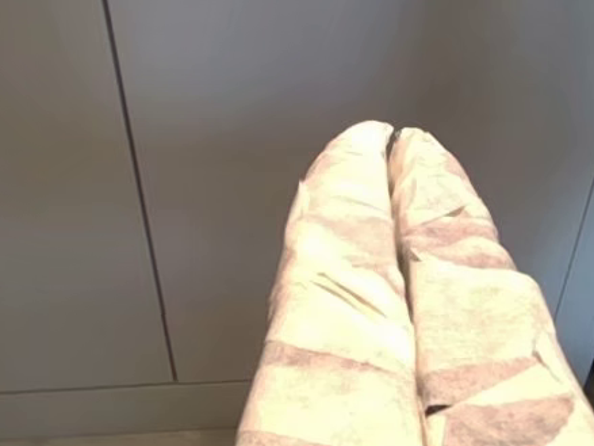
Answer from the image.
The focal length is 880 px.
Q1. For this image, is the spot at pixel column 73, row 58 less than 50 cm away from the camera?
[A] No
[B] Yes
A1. [A]

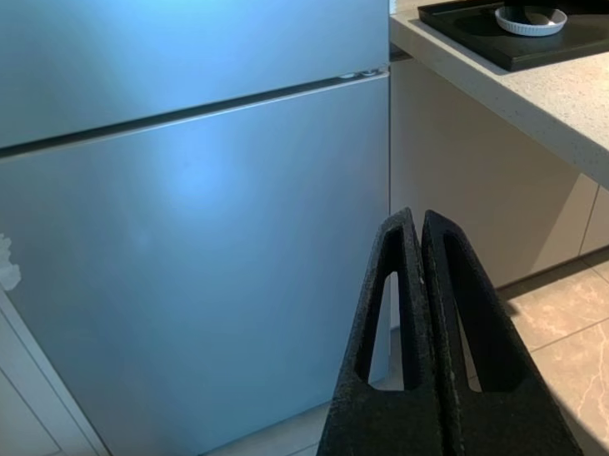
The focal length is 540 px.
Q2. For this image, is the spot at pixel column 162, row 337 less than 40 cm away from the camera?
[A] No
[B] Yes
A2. [A]

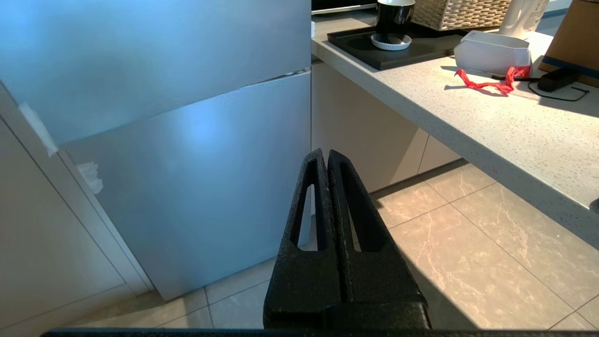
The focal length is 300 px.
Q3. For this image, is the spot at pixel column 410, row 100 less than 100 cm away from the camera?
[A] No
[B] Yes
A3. [B]

